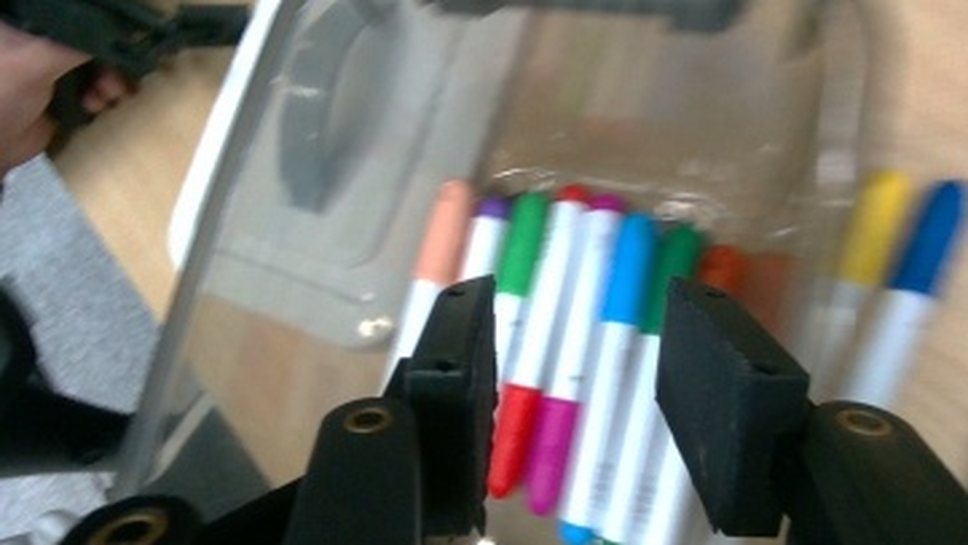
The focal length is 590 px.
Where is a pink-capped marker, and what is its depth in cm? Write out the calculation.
Position in the image: (559, 406)
Edges: (536, 511), (607, 194)
Size in pixels = √((607 - 536)² + (511 - 194)²) = 325 px
Real size ≈ 13.6 cm
Distance from the camera = focal length × real size / size in pixels = 590 × 13.6 / 325 = 24.7 cm
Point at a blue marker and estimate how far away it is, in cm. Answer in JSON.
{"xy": [623, 304], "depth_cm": 23.4}
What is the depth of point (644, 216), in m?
0.241
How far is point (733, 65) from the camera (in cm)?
16.8
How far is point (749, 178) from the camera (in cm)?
25.0
